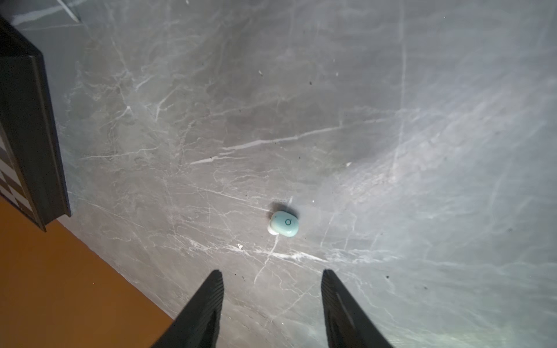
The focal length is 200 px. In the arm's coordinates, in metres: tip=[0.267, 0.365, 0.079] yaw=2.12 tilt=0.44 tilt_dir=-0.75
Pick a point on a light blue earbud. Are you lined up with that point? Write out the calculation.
Light blue earbud: pixel (283, 223)
Where the gripper would land: (303, 200)
Offset right in the picture ~ -0.009 m
Offset up in the picture ~ -0.015 m
Picture right, in the arm's axes = (cos(yaw), sin(yaw)) = (cos(2.12), sin(2.12)) = (-0.522, 0.853)
Picture up, in the arm's axes = (-sin(yaw), cos(yaw)) = (-0.853, -0.522)
Move = offset right * picture right + offset up * picture up = -0.009 * (-0.522, 0.853) + (-0.015) * (-0.853, -0.522) = (0.017, 0.000) m
Goal = tip + move = (0.267, 0.365) + (0.017, 0.000) = (0.284, 0.365) m
Length of the move = sqrt(0.017**2 + 0.000**2) = 0.017 m
Lined up (within 0.02 m)? 0.017 < 0.02, so yes
